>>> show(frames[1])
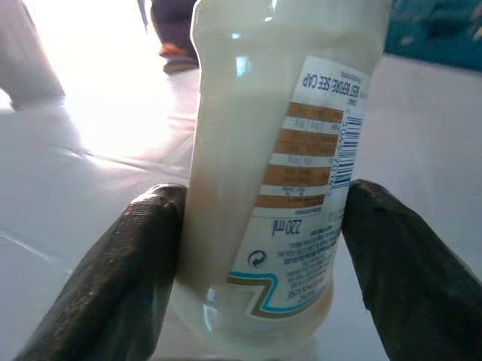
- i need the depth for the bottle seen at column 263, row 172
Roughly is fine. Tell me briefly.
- About 7 cm from the camera.
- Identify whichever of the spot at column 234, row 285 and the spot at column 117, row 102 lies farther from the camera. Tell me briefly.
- It's the spot at column 117, row 102.
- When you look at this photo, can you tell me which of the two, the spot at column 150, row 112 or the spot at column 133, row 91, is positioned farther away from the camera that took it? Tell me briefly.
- I'd go with the spot at column 133, row 91.
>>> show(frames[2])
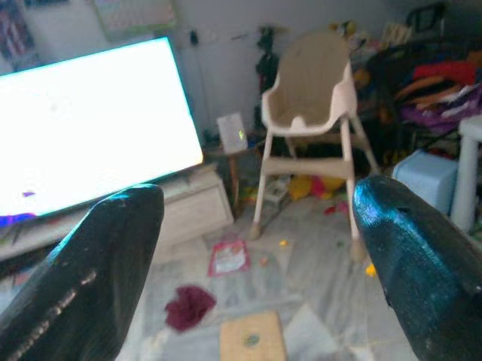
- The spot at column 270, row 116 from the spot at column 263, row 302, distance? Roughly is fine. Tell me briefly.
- They're about 76 cm apart.
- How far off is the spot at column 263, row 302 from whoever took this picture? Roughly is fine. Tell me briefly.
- Roughly 112 cm.
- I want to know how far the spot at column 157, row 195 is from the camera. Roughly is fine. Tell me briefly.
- 9 cm, roughly.
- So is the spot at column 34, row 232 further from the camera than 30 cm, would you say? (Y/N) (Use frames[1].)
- N
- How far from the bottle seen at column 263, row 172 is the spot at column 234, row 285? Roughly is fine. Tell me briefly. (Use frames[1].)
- Roughly 3 cm in a straight line.
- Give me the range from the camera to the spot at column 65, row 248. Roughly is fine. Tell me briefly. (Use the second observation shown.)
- The camera is 6 cm from the spot at column 65, row 248.
